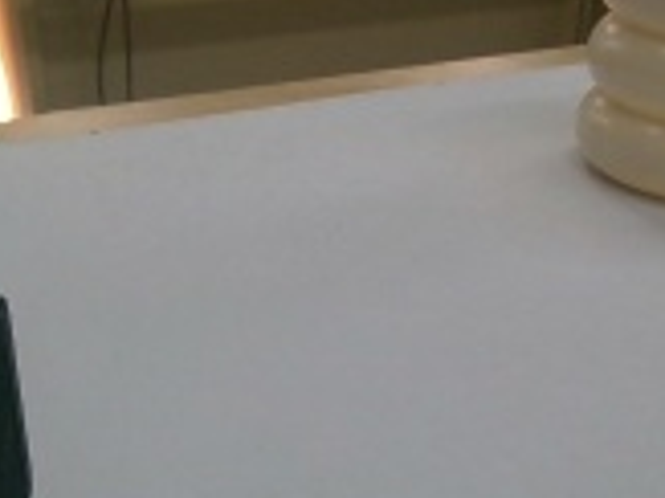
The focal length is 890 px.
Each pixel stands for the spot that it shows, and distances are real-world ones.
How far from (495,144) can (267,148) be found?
0.357ft

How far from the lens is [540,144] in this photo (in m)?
0.427

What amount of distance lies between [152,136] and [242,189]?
0.080 metres

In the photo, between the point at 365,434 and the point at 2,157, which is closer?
the point at 365,434

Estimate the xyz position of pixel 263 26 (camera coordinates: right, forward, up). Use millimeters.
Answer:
(-127, 1683, 410)

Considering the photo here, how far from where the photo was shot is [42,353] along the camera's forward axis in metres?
0.260

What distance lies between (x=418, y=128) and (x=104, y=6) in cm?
123.8

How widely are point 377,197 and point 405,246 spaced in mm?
46

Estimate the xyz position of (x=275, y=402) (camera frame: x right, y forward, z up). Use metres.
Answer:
(-0.015, 0.239, -0.042)

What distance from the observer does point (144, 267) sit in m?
0.311

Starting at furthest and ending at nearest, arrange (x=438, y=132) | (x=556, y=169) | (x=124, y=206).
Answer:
(x=438, y=132) → (x=556, y=169) → (x=124, y=206)

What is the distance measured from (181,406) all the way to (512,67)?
1.498 feet

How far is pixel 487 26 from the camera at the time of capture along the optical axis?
189.7cm

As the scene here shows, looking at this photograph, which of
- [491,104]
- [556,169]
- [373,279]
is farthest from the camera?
[491,104]

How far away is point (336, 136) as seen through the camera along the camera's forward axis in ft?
1.428

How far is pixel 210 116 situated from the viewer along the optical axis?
45.8cm

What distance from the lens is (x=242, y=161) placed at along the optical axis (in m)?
0.403

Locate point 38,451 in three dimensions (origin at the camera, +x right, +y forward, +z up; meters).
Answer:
(-0.073, 0.219, -0.050)

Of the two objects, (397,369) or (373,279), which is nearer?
(397,369)

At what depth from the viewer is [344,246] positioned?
32.6 cm

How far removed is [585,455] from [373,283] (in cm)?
10.5

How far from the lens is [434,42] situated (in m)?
1.854

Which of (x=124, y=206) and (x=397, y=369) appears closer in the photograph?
(x=397, y=369)
